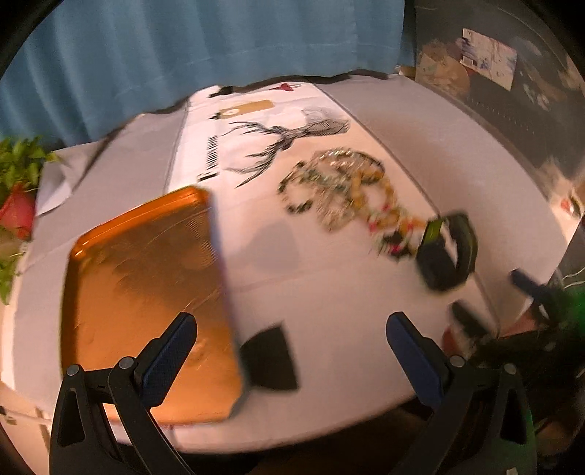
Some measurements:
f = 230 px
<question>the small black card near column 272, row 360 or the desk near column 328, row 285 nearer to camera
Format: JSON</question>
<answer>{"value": "small black card"}</answer>
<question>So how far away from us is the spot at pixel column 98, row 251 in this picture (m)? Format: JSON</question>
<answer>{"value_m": 0.24}</answer>
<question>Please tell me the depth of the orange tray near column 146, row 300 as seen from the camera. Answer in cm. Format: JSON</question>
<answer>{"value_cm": 19}</answer>
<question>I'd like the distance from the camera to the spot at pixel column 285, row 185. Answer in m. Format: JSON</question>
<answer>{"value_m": 0.26}</answer>
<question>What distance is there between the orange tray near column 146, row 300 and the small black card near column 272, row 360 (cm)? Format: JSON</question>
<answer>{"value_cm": 14}</answer>
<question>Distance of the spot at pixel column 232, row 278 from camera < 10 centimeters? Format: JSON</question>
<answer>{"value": false}</answer>
